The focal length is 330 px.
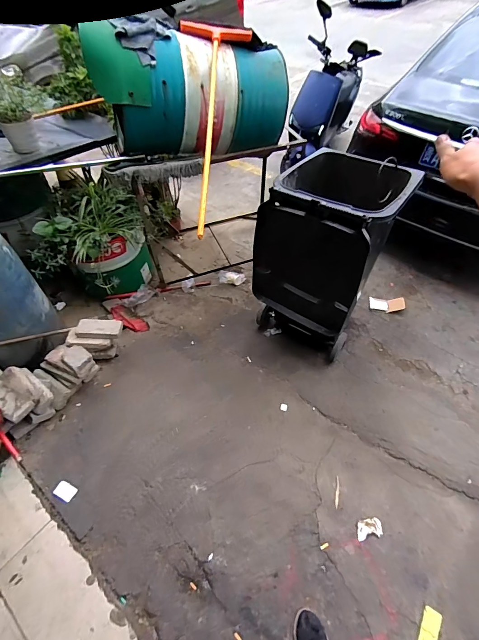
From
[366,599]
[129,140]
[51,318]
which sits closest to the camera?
[366,599]

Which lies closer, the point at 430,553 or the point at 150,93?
the point at 430,553

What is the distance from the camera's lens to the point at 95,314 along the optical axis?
254.1 centimetres

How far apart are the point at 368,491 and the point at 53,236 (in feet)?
7.476

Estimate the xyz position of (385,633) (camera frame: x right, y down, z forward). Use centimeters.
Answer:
(53.0, 113.5, 118.8)

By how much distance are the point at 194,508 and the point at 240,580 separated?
0.330 m

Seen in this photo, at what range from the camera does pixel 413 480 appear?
5.271 ft

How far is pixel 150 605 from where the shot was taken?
1.233 meters

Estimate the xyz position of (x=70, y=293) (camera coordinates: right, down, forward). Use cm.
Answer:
(-125.8, -20.0, 243.5)

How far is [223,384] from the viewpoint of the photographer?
1.949 meters

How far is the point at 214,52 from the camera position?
1.598m

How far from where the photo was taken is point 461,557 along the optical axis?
137.8cm

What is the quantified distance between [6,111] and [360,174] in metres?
1.929

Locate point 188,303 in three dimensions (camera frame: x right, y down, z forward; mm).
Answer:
(-386, -121, 2466)

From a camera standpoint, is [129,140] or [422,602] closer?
[422,602]

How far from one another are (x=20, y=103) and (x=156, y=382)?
65.97 inches

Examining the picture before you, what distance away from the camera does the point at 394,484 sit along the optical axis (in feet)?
5.212

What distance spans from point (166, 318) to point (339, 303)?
4.105 ft

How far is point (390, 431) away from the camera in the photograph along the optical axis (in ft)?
5.867

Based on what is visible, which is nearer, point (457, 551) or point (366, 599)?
point (366, 599)

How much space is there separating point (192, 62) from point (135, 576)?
2266 mm

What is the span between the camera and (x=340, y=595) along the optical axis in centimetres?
126.4

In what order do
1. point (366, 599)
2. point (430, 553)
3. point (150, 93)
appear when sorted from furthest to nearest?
1. point (150, 93)
2. point (430, 553)
3. point (366, 599)
